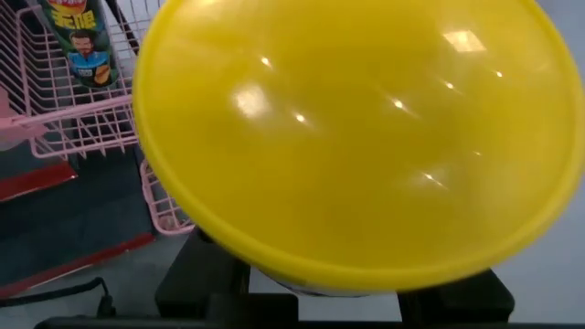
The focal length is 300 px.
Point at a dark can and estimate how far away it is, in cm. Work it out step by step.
Pixel: (76, 17)
Endpoints: (61, 46), (107, 33)
Size in the image = sqrt((107 - 61)**2 + (46 - 33)**2) = 48 px
Actual size ~ 6.5 cm
Distance = focal length * actual size / size in the image = 300 * 6.5 / 48 = 40.6 cm
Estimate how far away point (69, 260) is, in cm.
86.6
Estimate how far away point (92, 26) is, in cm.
41.5
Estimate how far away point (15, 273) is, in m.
0.841
